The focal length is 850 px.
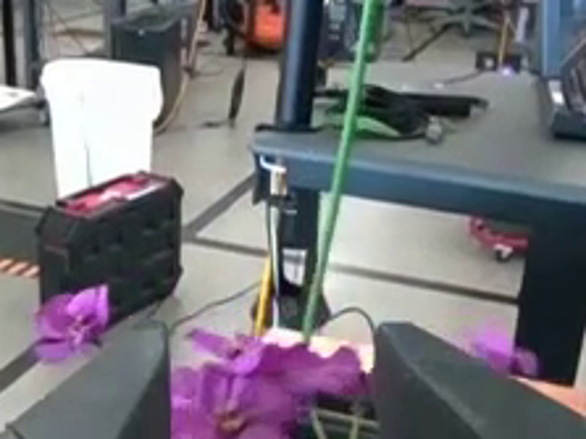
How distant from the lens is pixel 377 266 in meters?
3.142

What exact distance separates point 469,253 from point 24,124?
2529 millimetres

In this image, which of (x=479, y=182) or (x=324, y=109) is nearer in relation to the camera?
(x=479, y=182)

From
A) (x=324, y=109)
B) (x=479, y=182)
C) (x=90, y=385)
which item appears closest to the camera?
(x=90, y=385)

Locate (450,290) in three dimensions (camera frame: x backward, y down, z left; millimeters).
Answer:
(-2998, 242, -528)

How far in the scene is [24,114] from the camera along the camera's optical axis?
4.555 meters

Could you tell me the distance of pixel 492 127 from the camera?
1.152 meters

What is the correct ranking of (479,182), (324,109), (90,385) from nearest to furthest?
(90,385) → (479,182) → (324,109)

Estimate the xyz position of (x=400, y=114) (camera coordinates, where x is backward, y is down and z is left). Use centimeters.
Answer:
(-112.2, -13.6, -13.5)

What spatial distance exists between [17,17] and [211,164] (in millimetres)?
1856

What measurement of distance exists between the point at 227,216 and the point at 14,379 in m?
1.358

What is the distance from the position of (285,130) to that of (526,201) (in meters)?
0.313

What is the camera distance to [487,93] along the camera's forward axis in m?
1.313

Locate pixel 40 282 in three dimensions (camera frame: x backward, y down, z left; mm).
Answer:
(-2481, 188, 757)

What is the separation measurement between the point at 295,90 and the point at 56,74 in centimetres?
226.9

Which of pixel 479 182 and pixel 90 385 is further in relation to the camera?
pixel 479 182

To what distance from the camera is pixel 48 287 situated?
246.7 centimetres

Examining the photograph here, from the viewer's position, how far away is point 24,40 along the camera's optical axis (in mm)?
4887

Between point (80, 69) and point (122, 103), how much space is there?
0.209 meters

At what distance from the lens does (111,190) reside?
2586 mm

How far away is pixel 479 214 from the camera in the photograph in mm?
988

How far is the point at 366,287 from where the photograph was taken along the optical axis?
297.5cm
